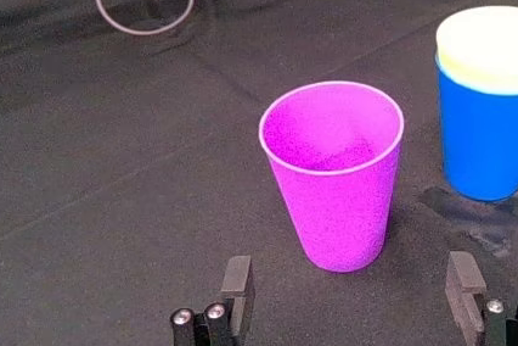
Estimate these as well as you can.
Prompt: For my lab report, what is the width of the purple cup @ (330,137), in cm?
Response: 5.4 centimetres

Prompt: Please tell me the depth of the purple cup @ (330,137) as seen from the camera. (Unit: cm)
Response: 25.2 centimetres

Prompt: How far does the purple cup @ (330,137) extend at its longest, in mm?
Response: 92 millimetres

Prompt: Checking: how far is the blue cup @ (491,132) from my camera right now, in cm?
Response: 23.3 centimetres

